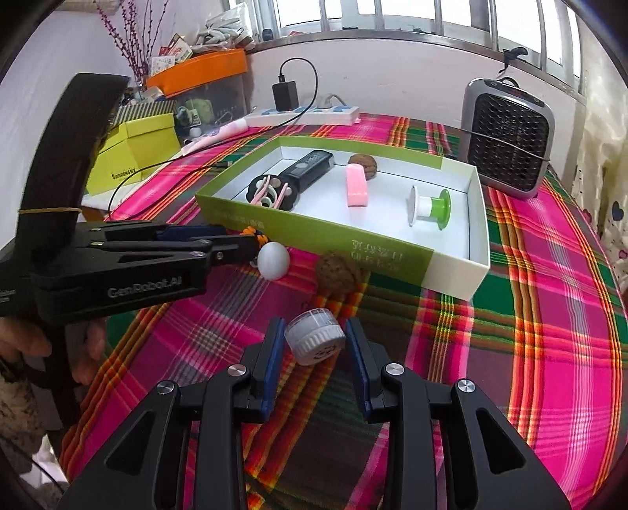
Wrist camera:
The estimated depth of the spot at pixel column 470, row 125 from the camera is 19.1 centimeters.
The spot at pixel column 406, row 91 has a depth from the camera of 43.0 centimeters.
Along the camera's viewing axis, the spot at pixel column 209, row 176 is 30.5 centimeters out.
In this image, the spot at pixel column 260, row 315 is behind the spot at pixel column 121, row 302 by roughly 8.1 centimeters.
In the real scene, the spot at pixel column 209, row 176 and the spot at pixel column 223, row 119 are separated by 34.8 centimeters, point to point.
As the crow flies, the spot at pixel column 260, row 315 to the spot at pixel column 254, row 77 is 69.4 centimeters.
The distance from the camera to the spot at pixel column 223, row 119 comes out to 52.5 centimeters.
